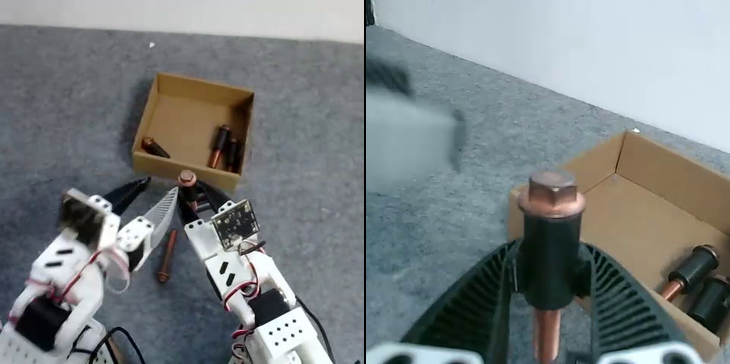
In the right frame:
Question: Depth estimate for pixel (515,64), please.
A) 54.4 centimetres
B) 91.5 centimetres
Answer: A

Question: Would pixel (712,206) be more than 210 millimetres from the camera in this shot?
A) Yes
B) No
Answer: A

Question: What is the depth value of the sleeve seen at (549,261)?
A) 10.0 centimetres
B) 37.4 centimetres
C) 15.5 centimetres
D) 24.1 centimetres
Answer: A

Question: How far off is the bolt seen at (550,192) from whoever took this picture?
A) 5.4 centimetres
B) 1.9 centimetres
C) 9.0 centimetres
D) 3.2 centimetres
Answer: C

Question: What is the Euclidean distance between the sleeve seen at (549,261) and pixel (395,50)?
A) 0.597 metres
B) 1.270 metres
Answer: A

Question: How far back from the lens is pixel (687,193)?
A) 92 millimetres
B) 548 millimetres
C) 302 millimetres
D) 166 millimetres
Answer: C

